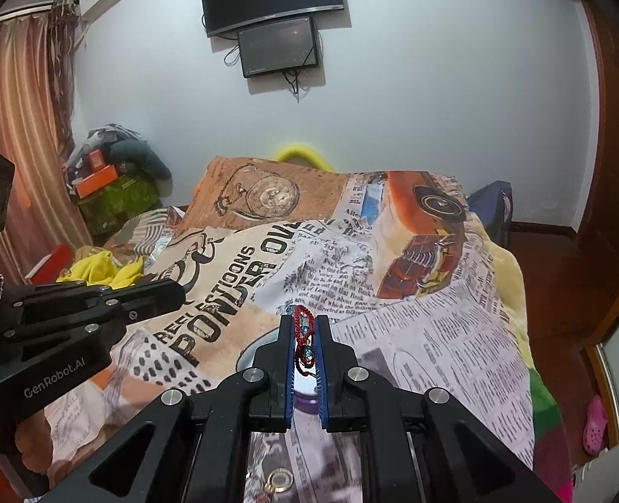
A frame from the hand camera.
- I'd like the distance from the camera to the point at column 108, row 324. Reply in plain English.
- The camera is 9.0cm from the point at column 108, row 324.
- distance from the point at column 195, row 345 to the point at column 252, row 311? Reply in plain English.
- That's roughly 8.6cm.
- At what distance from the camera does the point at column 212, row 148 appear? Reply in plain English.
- 144.1cm or so.
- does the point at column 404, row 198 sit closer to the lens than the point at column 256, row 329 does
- no
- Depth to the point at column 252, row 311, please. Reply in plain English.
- Looks like 31.7cm.
